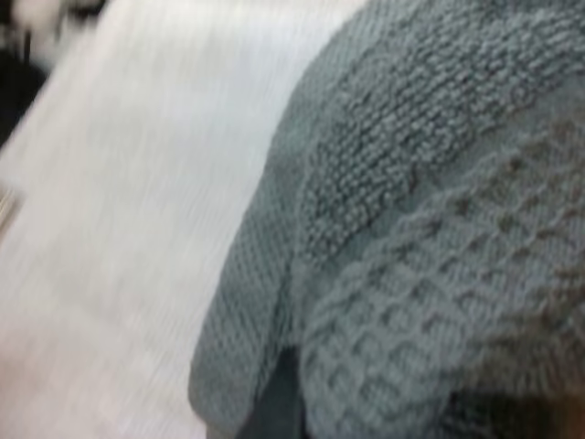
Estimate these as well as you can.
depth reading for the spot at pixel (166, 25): 63 cm.
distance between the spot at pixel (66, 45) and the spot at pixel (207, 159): 27 cm.
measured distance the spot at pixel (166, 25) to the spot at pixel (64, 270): 29 cm.
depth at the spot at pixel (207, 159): 55 cm.
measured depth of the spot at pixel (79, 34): 67 cm.
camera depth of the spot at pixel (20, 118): 65 cm.
